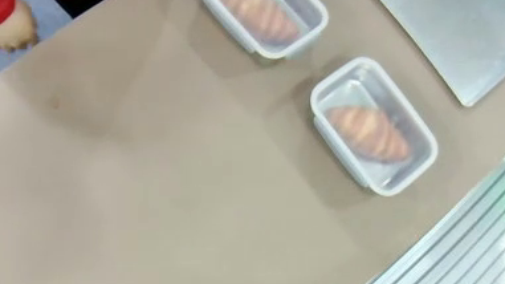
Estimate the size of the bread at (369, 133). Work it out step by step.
True size: about 11.1 cm
Opposite edges: (347, 106), (393, 163)
Size in the image = sqrt((393 - 347)^2 + (163 - 106)^2) = 73 px
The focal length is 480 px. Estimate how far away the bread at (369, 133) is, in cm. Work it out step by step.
Distance = focal length * true size / size in the image = 480 * 11.1 / 73 = 73.0 cm
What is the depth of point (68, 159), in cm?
67.2
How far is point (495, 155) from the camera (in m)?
0.74
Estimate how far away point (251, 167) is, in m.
0.70
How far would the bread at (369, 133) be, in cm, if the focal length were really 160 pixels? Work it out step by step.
Distance = focal length * true size / size in the image = 160 * 11.1 / 73 = 24.3 cm
